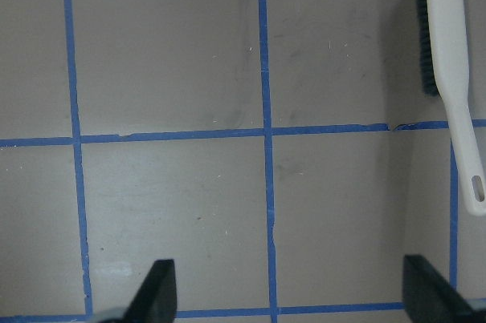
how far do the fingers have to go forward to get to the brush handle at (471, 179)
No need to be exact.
24 cm.
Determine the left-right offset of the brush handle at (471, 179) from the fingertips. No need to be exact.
22 cm to the right.
